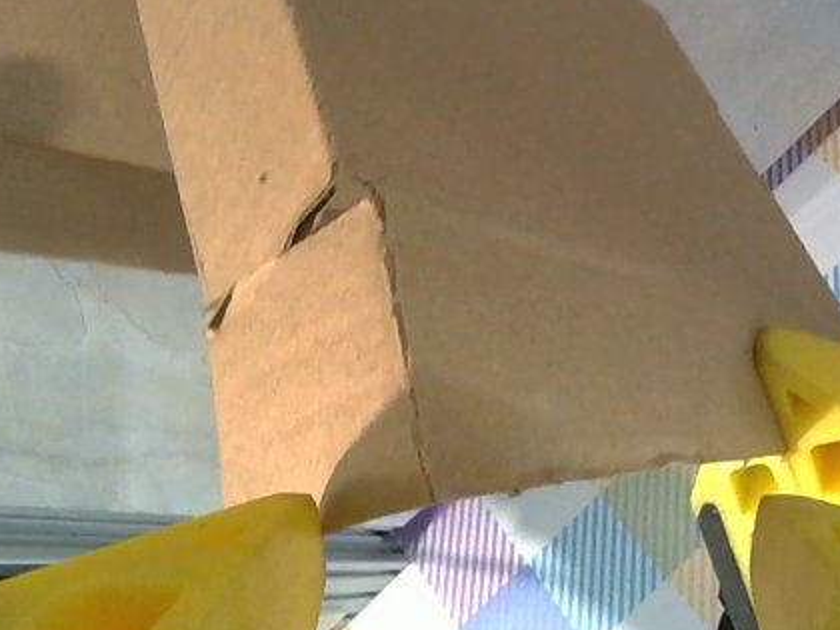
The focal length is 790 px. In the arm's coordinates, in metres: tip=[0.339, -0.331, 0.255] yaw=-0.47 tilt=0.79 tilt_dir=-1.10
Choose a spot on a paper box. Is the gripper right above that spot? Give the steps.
Paper box: at (493, 247)
Spot straight below the gripper: (494, 481)
Gap right in the image: about 0.021 m
Gap up in the image: about 0.004 m
Image right, in the arm's axes = (cos(yaw), sin(yaw)) = (cos(-0.47), sin(-0.47)) = (0.892, -0.453)
Image up, in the arm's axes = (-sin(yaw), cos(yaw)) = (0.453, 0.892)
Move = gap right * image right + gap up * image up = 0.021 * (0.892, -0.453) + 0.004 * (0.453, 0.892) = (0.021, -0.006) m
New position = tip + move = (0.339, -0.331) + (0.021, -0.006) = (0.360, -0.337) m
Distance to move = sqrt(0.021^2 + (-0.006)^2) = 0.022 m
Lined up (within 0.02 m)? 0.022 >= 0.02, so no
